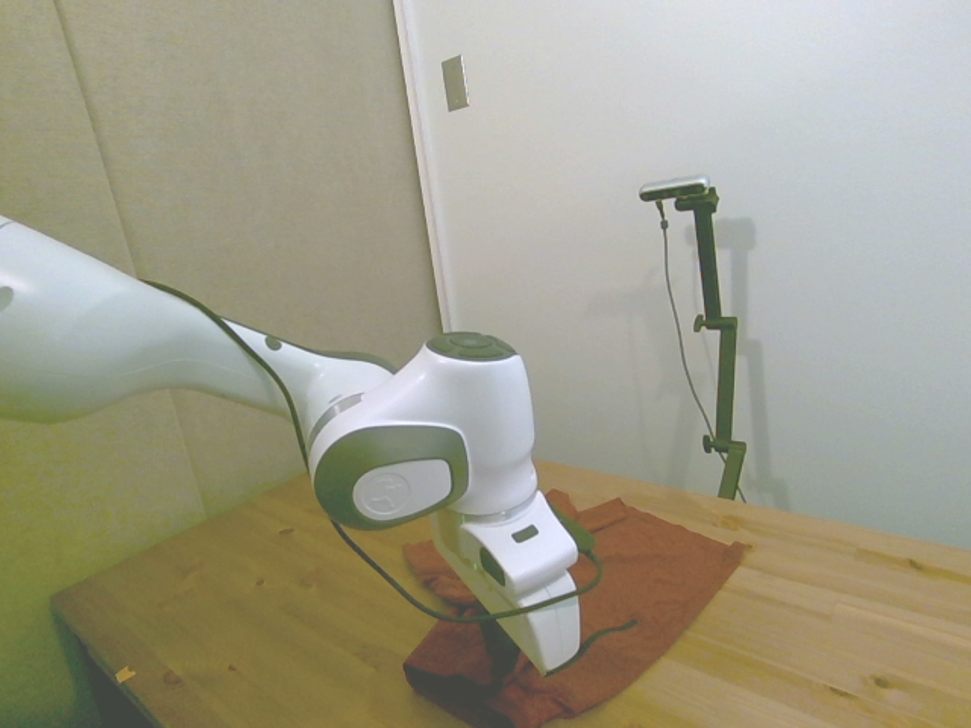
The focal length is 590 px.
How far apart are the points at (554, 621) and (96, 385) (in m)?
0.349
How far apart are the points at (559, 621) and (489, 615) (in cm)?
11.5
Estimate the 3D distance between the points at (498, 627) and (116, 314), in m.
0.399
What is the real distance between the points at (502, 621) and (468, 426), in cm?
18.8
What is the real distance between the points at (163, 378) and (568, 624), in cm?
35.1
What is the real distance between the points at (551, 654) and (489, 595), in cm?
8.0
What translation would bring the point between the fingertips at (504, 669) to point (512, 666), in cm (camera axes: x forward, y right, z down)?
-0.8, 0.7, -0.7
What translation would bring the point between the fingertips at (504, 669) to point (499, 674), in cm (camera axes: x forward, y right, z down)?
-1.5, -0.5, -0.3
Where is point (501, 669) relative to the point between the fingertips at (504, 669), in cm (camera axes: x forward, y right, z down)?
-1.7, -0.3, -0.9
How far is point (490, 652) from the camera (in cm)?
57.2
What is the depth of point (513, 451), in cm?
45.2
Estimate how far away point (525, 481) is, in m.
0.475
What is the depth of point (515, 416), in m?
0.445
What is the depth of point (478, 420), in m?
0.433
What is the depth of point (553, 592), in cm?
45.2
